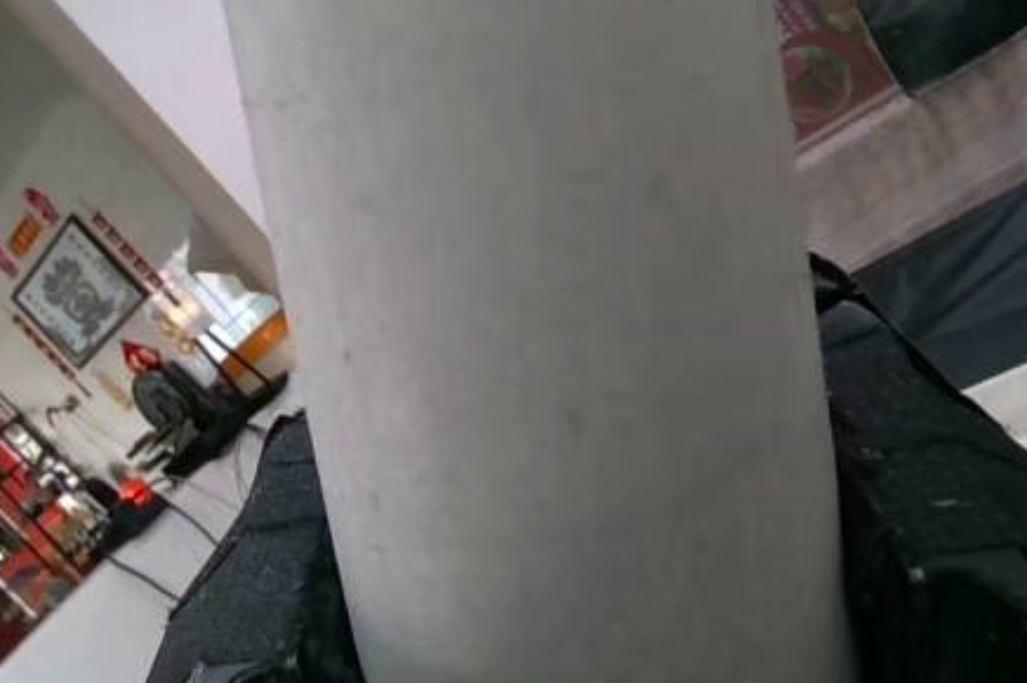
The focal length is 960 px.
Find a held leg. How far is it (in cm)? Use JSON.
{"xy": [540, 279], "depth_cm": 5.4}
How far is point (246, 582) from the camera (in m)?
0.06
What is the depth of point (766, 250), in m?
0.06
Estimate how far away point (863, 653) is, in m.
0.06
